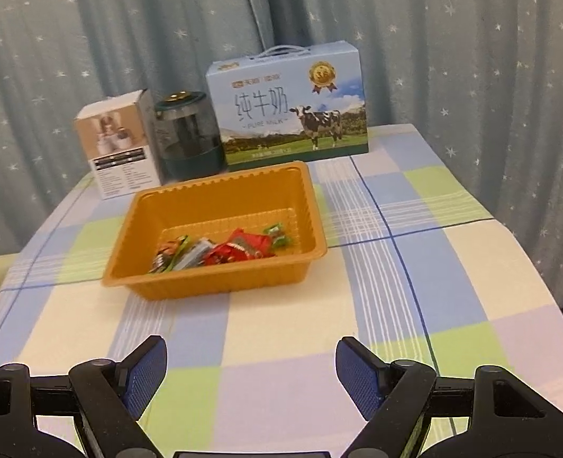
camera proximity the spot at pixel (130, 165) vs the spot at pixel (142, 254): The spot at pixel (142, 254)
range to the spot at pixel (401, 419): 0.068 m
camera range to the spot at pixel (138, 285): 0.454 m
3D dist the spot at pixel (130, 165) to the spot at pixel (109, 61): 0.312 m
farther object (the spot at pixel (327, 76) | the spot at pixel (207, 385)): The spot at pixel (327, 76)
